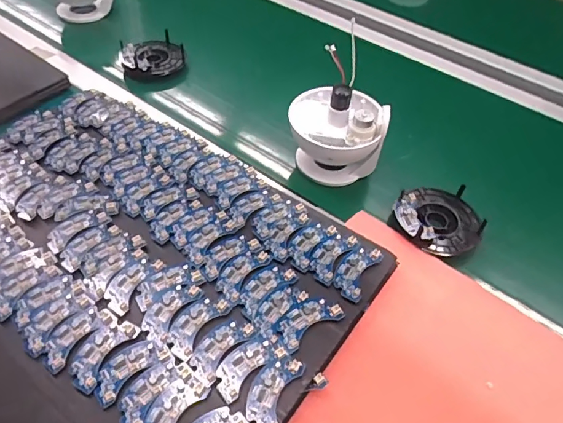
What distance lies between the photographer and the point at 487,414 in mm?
395

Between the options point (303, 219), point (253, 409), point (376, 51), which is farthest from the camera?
point (376, 51)

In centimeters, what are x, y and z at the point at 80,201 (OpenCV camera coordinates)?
(-22.3, -1.1, 50.1)

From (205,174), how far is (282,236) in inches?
5.05

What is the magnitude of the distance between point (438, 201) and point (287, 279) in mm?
235

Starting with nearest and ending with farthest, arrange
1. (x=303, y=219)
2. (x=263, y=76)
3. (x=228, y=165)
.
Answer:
(x=303, y=219) → (x=228, y=165) → (x=263, y=76)

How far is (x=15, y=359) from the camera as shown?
1.270 feet

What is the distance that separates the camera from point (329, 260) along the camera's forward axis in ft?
1.50

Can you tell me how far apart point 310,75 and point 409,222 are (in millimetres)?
601

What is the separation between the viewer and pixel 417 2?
120.0 cm

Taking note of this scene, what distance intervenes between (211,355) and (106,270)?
0.14 metres

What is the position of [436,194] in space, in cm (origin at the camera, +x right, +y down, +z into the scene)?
(19.4, -2.1, 56.6)

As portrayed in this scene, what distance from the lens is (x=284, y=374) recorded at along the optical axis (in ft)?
1.24

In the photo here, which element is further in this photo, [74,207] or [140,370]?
[74,207]

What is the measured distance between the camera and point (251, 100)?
1182 millimetres

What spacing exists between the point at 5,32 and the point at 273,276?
65.1cm

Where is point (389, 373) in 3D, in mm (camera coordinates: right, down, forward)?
(100, 149, 415)

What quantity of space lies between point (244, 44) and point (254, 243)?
0.80 metres

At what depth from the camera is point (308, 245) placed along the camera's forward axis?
0.47 metres

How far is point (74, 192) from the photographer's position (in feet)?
1.67

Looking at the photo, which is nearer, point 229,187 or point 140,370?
point 140,370

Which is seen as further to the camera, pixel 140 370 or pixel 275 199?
pixel 275 199

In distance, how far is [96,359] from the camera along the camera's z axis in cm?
38.3
